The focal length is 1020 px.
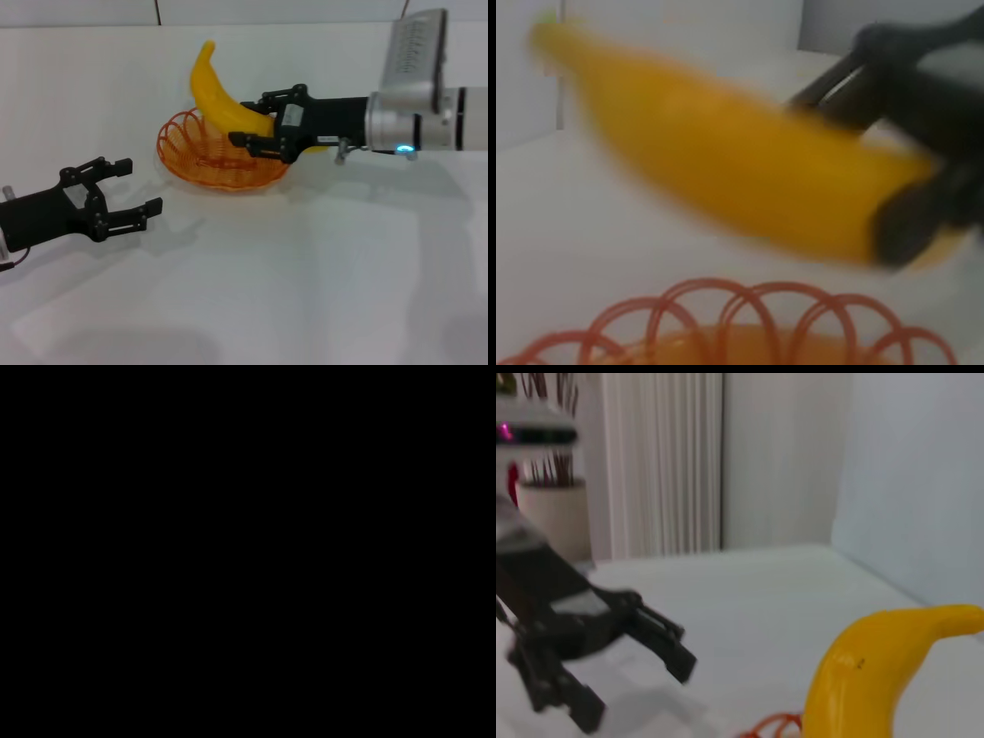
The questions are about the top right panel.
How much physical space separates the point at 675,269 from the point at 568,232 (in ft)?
0.227

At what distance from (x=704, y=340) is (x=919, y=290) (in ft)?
0.550

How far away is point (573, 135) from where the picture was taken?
70.0 cm

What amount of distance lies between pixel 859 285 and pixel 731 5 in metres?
0.415

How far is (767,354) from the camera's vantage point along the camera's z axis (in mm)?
397

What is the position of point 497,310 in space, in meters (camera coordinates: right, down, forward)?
(-0.111, 0.059, 0.463)

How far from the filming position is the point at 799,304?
19.43 inches

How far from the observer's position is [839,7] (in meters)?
1.025

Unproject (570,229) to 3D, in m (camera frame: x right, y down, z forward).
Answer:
(-0.092, 0.026, 0.553)

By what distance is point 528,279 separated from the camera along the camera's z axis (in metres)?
0.494

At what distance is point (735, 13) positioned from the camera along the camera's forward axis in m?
0.886

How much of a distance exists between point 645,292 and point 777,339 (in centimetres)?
10.9

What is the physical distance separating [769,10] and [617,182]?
369 millimetres

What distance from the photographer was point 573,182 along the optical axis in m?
0.617

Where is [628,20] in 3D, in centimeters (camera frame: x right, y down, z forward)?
(-8.2, -12.0, 74.5)

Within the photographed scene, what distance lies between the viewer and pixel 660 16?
0.780 m

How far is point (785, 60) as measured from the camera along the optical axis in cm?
96.6

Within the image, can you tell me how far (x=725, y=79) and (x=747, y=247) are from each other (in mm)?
362
